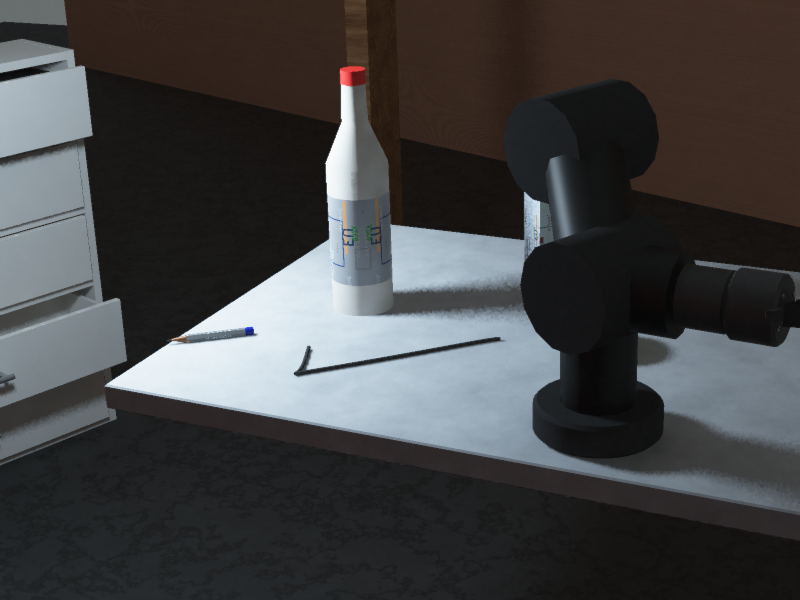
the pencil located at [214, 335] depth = 171 centimetres
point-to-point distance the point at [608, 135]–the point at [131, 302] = 243 centimetres
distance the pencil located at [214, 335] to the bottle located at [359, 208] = 23 centimetres
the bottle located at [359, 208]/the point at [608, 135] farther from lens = the bottle located at [359, 208]
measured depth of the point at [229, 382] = 160 centimetres
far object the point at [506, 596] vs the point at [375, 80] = the point at [375, 80]
